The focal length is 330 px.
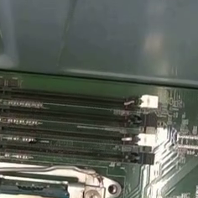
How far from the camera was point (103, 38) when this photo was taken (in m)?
0.143

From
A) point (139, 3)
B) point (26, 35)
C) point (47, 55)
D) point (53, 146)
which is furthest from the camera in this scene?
point (53, 146)

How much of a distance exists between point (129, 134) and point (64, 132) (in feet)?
0.121

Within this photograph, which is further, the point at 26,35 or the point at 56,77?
the point at 56,77

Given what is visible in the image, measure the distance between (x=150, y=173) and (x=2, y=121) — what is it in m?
0.090

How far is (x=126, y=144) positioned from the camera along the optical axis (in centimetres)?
19.3

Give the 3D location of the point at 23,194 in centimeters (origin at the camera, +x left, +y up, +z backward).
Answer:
(4.1, -5.2, -17.5)

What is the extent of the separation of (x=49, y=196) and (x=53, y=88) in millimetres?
61

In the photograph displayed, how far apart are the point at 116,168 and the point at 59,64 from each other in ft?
0.223

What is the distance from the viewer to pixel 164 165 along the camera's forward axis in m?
0.200

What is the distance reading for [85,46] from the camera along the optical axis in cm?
15.2

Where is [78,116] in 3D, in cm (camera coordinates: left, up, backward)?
(1.2, -1.0, -19.2)

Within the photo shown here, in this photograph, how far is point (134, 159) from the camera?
18.5 centimetres

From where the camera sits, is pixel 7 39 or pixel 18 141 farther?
pixel 18 141

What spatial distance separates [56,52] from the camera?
0.527 ft

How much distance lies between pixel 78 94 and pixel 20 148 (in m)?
0.046

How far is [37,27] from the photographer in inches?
5.20

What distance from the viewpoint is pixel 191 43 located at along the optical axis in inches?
5.63

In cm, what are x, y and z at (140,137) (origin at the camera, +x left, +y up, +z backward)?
(-2.2, -2.1, -18.4)

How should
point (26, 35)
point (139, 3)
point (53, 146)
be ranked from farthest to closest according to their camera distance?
point (53, 146), point (26, 35), point (139, 3)

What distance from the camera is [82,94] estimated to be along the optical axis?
19.5 centimetres

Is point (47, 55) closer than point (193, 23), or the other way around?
point (193, 23)

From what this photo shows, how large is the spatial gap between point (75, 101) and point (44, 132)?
0.025m
